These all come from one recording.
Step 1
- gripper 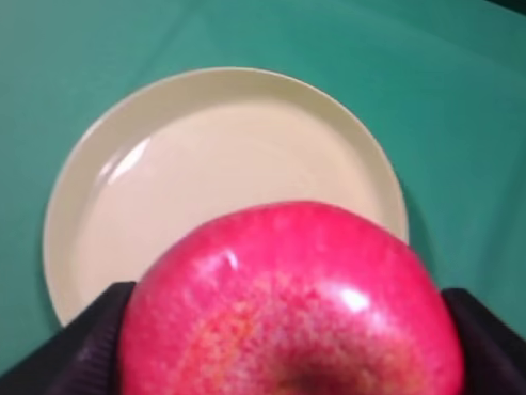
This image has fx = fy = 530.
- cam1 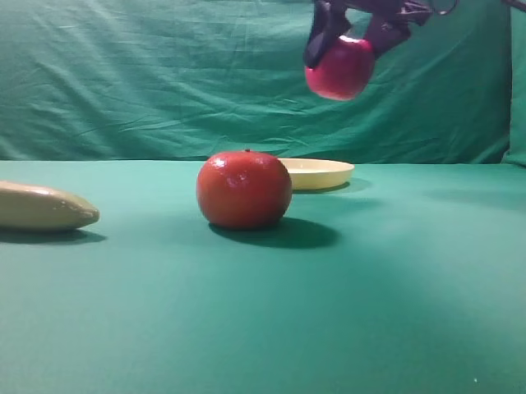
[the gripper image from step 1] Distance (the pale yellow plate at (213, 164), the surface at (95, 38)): 13 cm
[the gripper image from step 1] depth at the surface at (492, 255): 28 cm
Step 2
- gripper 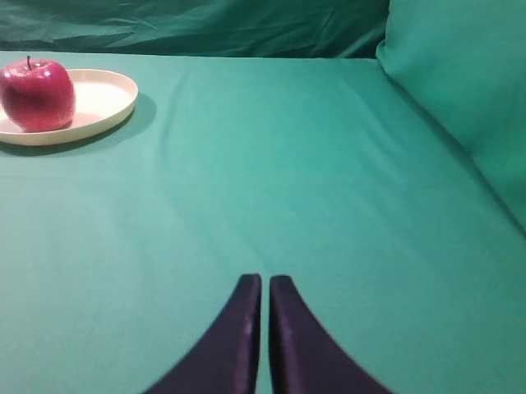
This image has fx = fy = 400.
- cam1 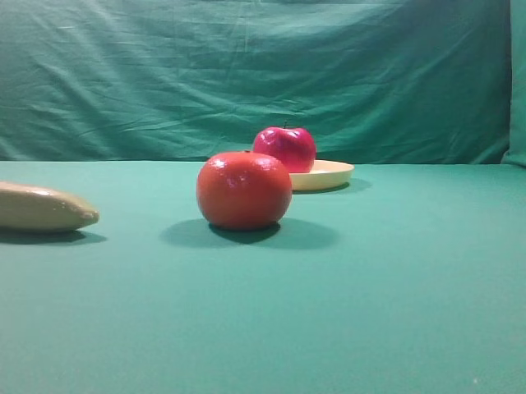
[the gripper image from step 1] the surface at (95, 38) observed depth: 35 cm
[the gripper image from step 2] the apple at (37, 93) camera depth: 42 cm
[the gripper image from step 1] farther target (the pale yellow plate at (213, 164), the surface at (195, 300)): the pale yellow plate at (213, 164)
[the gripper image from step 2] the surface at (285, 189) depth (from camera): 39 cm
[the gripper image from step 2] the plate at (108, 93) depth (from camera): 54 cm
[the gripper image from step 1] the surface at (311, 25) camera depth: 34 cm
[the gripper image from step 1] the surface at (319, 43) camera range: 34 cm
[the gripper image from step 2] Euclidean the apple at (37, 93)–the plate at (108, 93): 13 cm
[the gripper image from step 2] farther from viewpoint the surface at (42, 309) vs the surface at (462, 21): the surface at (462, 21)
